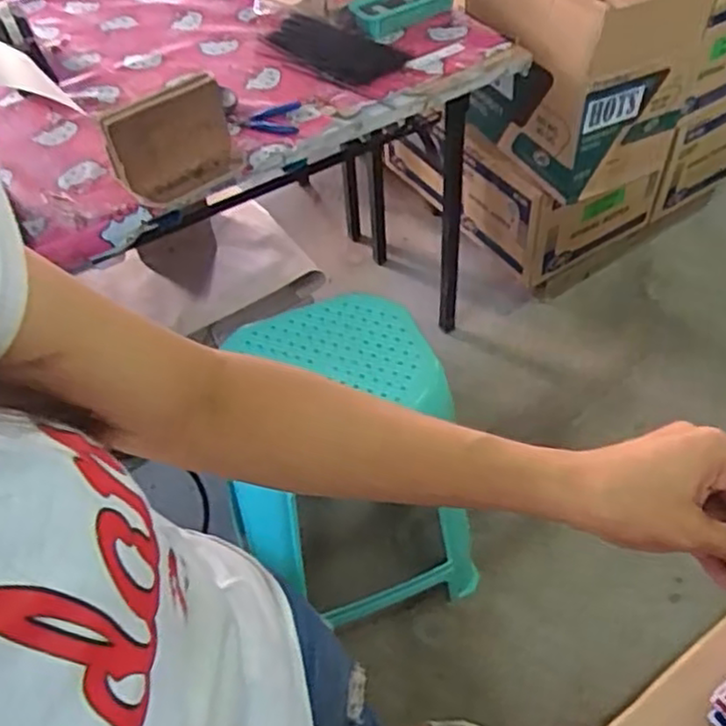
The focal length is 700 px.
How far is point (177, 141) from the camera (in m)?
1.108
